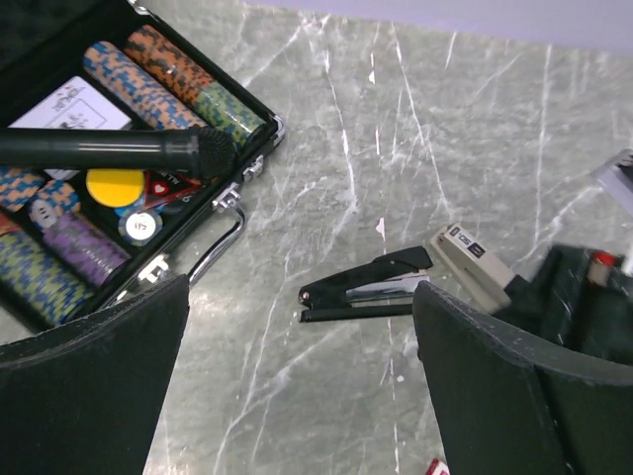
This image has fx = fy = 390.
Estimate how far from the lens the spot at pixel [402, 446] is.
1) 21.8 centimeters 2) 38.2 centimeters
2) 38.2 centimeters
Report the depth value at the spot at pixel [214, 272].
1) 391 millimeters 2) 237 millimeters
1) 391 millimeters
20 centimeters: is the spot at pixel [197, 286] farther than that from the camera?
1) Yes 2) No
1) Yes
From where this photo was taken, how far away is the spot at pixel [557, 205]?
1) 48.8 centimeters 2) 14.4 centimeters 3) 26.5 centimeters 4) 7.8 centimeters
1) 48.8 centimeters
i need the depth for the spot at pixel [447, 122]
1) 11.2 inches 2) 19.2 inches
2) 19.2 inches
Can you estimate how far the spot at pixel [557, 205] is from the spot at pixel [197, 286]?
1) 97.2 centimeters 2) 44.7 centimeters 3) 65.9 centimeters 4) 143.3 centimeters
2) 44.7 centimeters
